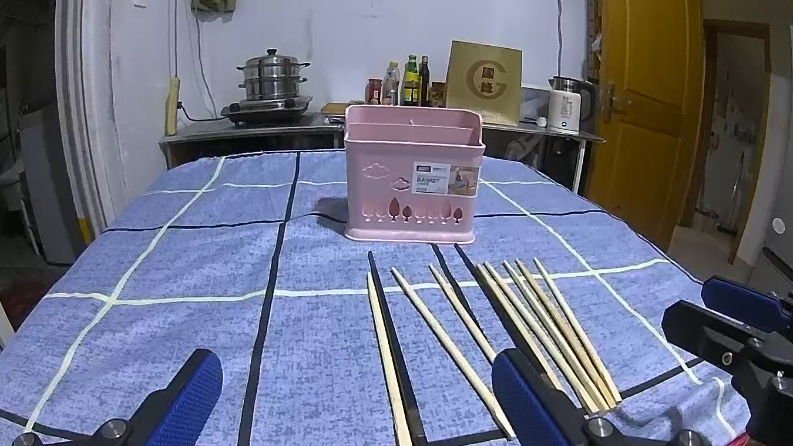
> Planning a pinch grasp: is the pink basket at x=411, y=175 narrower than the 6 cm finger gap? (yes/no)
No
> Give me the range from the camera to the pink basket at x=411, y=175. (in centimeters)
36.2
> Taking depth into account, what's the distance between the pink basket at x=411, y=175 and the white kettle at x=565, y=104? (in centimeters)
125.9
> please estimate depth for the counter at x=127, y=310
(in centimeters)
26.8
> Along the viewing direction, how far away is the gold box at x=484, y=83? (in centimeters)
118.9
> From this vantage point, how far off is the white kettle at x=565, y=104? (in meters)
1.199
